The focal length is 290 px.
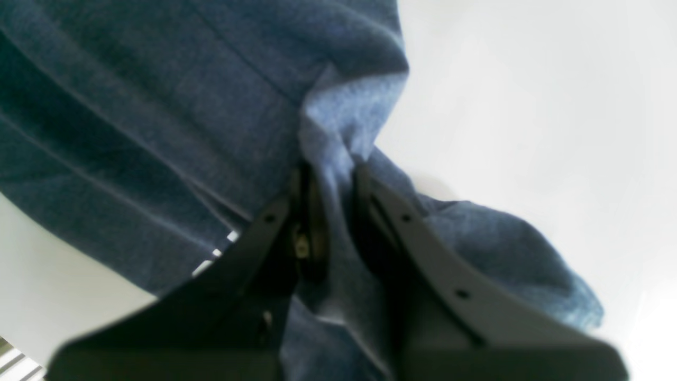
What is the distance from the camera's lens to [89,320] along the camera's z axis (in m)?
0.191

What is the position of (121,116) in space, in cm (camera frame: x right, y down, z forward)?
(-10.3, -3.6, 13.7)

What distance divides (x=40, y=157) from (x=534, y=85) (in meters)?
0.269

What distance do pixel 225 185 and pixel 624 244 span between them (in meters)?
0.243

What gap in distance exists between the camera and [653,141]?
17.2cm

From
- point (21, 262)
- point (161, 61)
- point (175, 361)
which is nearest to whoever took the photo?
point (175, 361)

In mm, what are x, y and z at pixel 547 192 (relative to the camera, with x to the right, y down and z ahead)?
(127, 1, 176)

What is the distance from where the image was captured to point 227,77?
0.135 m

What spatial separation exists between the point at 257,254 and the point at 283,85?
92 mm

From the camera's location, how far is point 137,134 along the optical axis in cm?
13.8

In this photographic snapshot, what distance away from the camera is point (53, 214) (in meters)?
0.151

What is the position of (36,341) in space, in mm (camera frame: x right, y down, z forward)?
(-209, 104, 196)

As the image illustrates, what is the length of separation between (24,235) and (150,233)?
4.13 inches

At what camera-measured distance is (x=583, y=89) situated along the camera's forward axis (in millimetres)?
166

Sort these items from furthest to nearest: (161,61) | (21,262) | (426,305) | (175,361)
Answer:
(21,262)
(161,61)
(426,305)
(175,361)

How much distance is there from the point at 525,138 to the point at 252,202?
15.9 cm

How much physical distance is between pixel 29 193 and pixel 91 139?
0.047 m

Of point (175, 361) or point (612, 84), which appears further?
point (612, 84)

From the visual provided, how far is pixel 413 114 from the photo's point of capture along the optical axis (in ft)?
0.544

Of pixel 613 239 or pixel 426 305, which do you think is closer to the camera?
pixel 426 305

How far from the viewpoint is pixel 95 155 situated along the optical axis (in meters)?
0.145

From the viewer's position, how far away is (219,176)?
0.461ft

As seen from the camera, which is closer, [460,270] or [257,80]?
[460,270]
